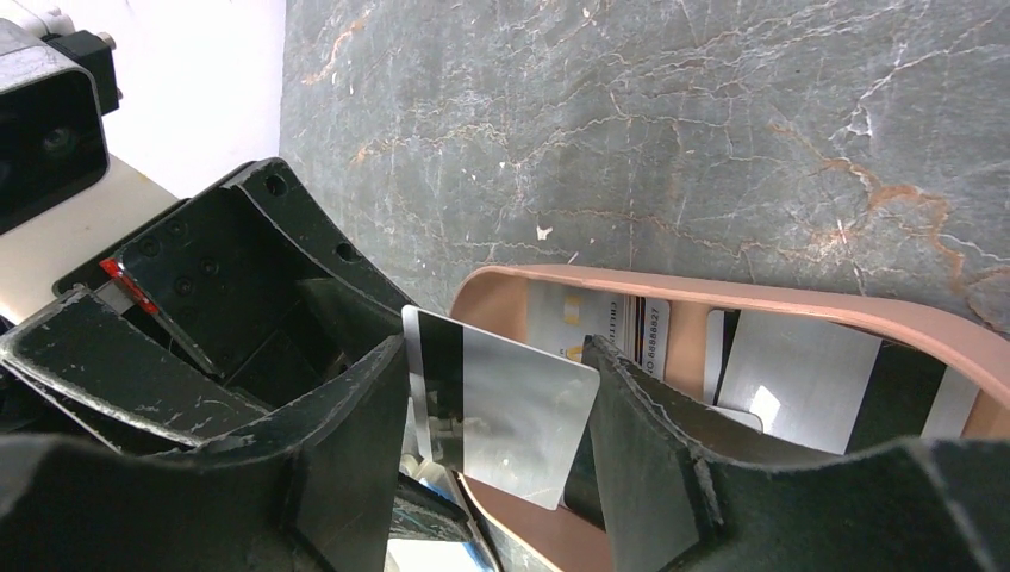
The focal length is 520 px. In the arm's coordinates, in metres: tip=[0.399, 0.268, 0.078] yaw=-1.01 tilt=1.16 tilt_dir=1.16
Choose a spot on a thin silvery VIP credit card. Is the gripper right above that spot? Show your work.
Thin silvery VIP credit card: at (503, 396)
Going straight down, the gripper lands at: (497, 345)
Offset right in the picture ≈ 0.008 m
Offset up in the picture ≈ -0.013 m
Picture right, in the arm's axes = (cos(yaw), sin(yaw)) = (cos(-1.01), sin(-1.01)) = (0.532, -0.847)
Picture up, in the arm's axes = (-sin(yaw), cos(yaw)) = (0.847, 0.532)
Move = offset right × picture right + offset up × picture up = 0.008 × (0.532, -0.847) + (-0.013) × (0.847, 0.532) = (-0.007, -0.014) m
Target = tip + move = (0.399, 0.268) + (-0.007, -0.014) = (0.392, 0.254) m
Length of the move = √((-0.007)² + (-0.014)²) = 0.016 m
Lined up (within 0.02 m)? 0.016 < 0.02, so yes
